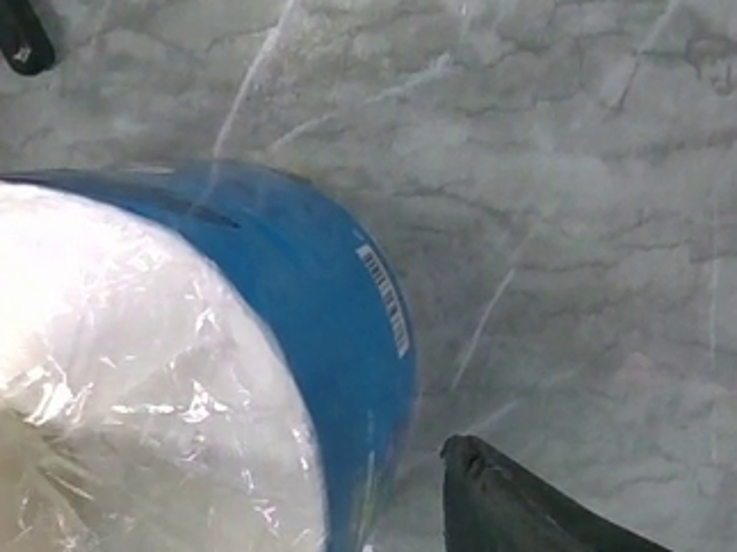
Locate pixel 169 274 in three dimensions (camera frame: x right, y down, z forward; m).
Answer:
(-0.028, 0.000, 0.138)

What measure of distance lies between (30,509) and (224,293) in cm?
4.9

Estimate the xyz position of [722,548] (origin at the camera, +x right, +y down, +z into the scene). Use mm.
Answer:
(79, 62, 234)

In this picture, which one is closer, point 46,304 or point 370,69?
point 46,304

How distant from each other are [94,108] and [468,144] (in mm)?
93

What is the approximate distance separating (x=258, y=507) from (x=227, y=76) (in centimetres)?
12.8

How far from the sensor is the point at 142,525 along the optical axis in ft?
0.478

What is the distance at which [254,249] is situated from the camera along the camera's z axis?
0.158 m

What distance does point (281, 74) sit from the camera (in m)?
0.236

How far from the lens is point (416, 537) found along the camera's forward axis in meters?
0.247

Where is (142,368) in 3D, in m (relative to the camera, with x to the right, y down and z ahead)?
(-0.033, 0.013, 0.141)

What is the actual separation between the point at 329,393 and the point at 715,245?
11.0 cm

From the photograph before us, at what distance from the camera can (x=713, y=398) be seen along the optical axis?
0.229 meters

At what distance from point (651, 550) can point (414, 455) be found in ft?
0.479

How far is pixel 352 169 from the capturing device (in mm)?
236

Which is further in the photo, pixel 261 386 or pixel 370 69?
pixel 370 69

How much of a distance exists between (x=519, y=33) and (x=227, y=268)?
4.37 inches

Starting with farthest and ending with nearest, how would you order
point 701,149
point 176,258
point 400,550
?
point 400,550 → point 701,149 → point 176,258

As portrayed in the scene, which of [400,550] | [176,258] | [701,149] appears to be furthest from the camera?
[400,550]

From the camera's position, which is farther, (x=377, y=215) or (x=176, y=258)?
(x=377, y=215)

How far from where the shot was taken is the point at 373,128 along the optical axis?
0.234 meters

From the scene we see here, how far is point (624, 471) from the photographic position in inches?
9.27

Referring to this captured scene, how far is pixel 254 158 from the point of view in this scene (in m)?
0.240
